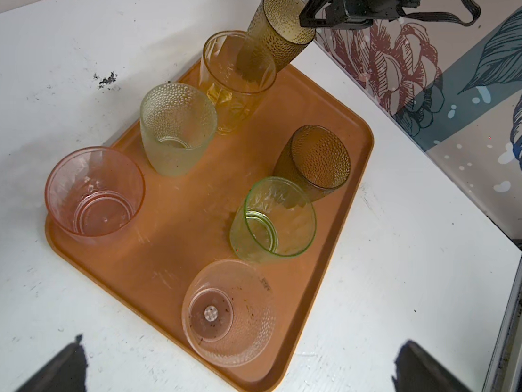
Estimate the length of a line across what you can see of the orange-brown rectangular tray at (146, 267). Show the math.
Physical span ≈ 38.0 cm
Edge pixels: (147, 321), (322, 89)
Span in the image = √((322 − 147)² + (321 − 89)²) = 291 px
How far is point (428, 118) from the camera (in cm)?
55.4
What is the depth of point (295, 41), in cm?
38.7
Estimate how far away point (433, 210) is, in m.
0.474
